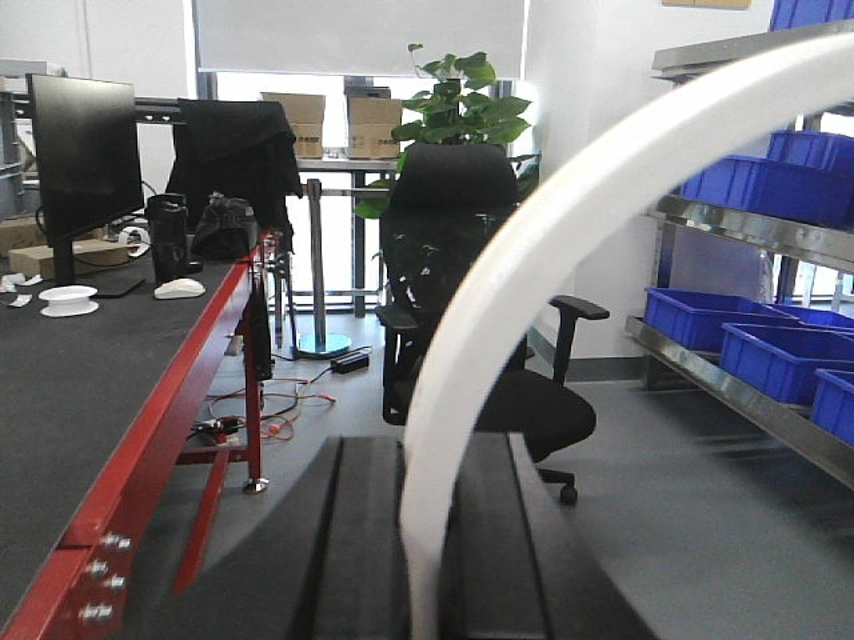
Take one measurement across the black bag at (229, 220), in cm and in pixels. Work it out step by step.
Actual size ≈ 17.8 cm
Opposite edges: (218, 259), (236, 199)
Size in the image = √((236 - 218)² + (259 - 199)²) = 63 px
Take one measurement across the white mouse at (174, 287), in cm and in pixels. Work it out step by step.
Actual size ≈ 10.0 cm
Opposite edges: (155, 289), (203, 286)
Size in the image = √((203 - 155)² + (289 - 286)²) = 48 px
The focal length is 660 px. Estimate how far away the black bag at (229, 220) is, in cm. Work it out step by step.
Depth = focal length · actual size / size in the image = 660 · 17.8 / 63 = 186.5 cm
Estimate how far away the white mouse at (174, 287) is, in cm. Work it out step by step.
Depth = focal length · actual size / size in the image = 660 · 10.0 / 48 = 137.5 cm
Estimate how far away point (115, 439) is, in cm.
83.2
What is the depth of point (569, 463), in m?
2.279
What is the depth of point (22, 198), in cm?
202.2
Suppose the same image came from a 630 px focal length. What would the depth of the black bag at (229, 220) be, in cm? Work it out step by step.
Depth = focal length · actual size / size in the image = 630 · 17.8 / 63 = 178.0 cm
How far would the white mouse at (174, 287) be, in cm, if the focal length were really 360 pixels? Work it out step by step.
Depth = focal length · actual size / size in the image = 360 · 10.0 / 48 = 75.0 cm
